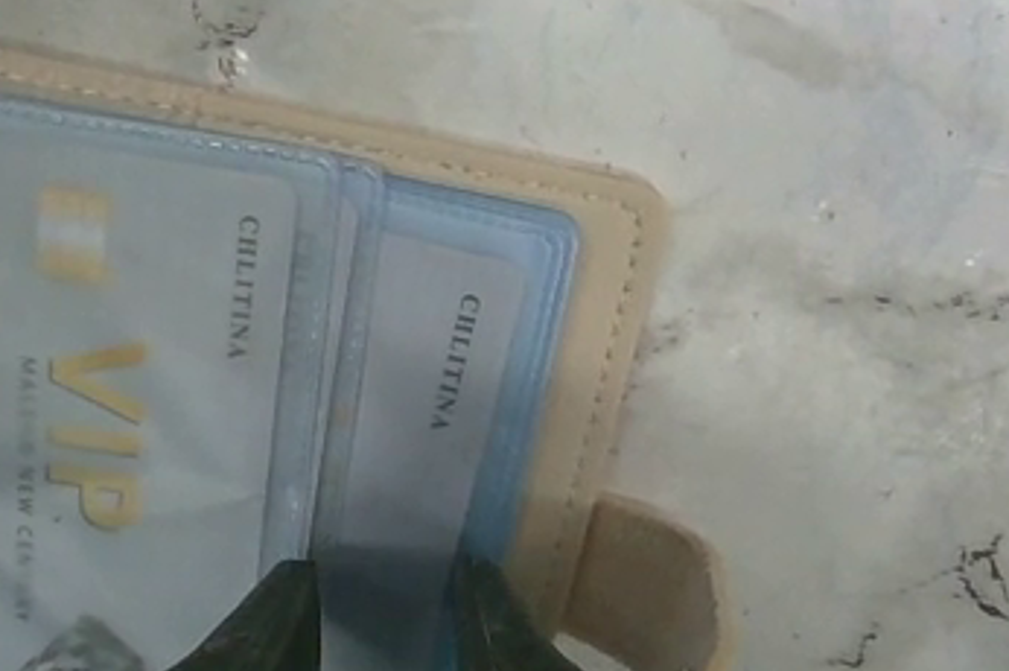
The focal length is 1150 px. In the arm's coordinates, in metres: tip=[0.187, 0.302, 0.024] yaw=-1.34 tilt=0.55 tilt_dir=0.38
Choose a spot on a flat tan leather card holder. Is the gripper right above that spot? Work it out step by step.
Flat tan leather card holder: pixel (613, 316)
Going straight down, the gripper lands at: (388, 573)
Gap right in the picture ≈ 0.029 m
Gap up in the picture ≈ 0.034 m
Picture right, in the arm's axes = (cos(yaw), sin(yaw)) = (cos(-1.34), sin(-1.34)) = (0.229, -0.973)
Picture up, in the arm's axes = (-sin(yaw), cos(yaw)) = (0.973, 0.229)
Move = gap right · picture right + gap up · picture up = 0.029 · (0.229, -0.973) + 0.034 · (0.973, 0.229) = (0.040, -0.020) m
Goal = tip + move = (0.187, 0.302) + (0.040, -0.020) = (0.227, 0.282) m
Distance to move = √(0.040² + (-0.020)²) = 0.045 m
Lined up (within 0.02 m)? 0.045 ≥ 0.02, so no
